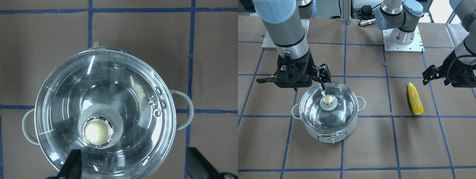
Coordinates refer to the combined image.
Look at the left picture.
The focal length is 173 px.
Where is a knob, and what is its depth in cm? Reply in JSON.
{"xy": [97, 131], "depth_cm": 23.5}
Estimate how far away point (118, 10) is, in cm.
40.8
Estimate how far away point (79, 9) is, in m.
0.414
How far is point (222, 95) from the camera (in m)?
0.409
